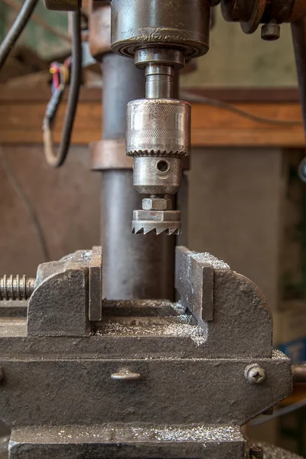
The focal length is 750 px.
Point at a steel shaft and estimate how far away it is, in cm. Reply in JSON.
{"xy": [122, 198], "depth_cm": 71.0}
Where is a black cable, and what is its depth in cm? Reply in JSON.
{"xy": [70, 104], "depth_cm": 73.9}
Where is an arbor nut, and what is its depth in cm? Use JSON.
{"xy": [156, 203], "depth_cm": 55.1}
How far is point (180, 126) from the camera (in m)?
0.54
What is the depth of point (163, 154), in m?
0.54
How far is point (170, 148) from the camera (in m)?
0.54
